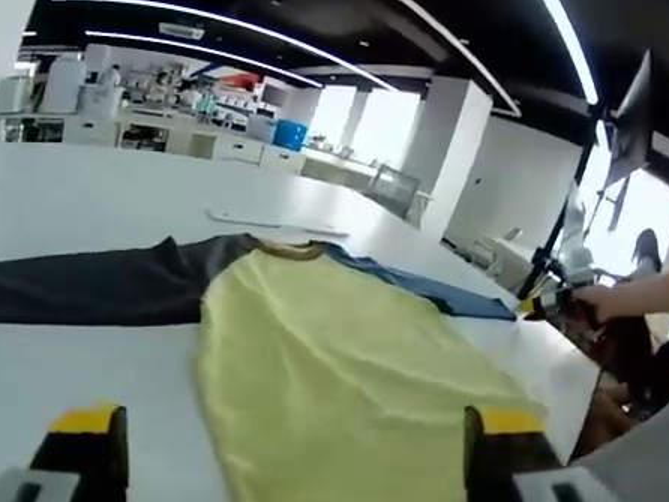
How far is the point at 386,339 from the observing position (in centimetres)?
33.6

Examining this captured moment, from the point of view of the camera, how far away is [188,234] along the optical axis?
0.414 meters

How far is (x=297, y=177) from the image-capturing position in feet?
3.823

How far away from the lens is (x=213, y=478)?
0.440 feet

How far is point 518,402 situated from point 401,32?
445.9 centimetres

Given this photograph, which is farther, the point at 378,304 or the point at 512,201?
the point at 512,201

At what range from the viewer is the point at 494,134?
15.300 ft

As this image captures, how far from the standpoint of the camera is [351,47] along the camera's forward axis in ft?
15.011

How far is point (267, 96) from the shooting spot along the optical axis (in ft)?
17.398

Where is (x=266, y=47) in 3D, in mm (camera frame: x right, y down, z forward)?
(-1260, -4320, 5523)

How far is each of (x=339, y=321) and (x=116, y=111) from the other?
2.422 meters

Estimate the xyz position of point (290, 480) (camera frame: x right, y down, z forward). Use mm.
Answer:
(-22, 135, 150)

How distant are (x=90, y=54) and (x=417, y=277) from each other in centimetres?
708.9

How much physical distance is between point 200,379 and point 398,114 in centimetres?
632.7

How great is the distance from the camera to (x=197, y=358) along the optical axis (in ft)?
0.710

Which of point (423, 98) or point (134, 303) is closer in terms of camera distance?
point (134, 303)

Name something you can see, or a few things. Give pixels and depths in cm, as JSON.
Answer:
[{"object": "garment", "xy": [327, 376], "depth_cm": 24.7}]

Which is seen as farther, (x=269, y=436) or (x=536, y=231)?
(x=536, y=231)
